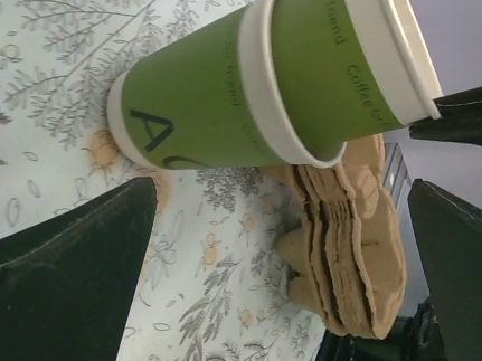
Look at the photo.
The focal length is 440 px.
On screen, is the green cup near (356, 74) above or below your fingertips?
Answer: The green cup near (356, 74) appears above the fingertips in the 2D image.
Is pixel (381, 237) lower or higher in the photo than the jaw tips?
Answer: Pixel (381, 237) is lower in the photo.
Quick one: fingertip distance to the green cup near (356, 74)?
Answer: I estimate 2.0 inches.
